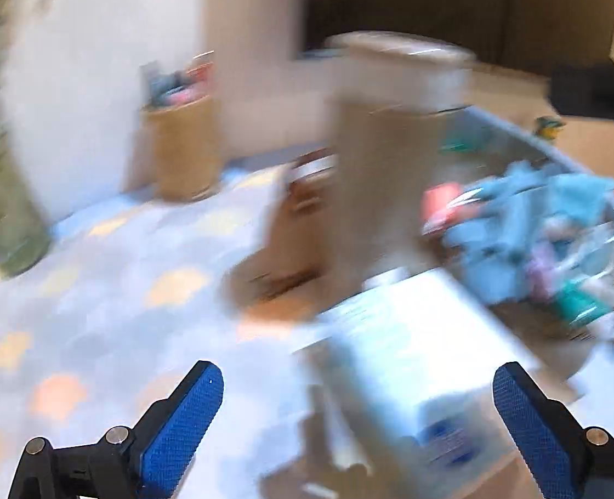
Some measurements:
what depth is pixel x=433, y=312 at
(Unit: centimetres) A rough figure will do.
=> approximately 19 centimetres
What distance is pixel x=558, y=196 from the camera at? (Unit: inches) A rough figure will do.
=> approximately 9 inches
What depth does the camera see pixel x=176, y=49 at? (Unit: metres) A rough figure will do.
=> approximately 0.35 metres
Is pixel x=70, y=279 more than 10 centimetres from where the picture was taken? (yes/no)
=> yes
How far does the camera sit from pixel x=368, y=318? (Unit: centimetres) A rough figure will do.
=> approximately 19 centimetres
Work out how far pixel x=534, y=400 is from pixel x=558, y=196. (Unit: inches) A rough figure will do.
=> approximately 9 inches
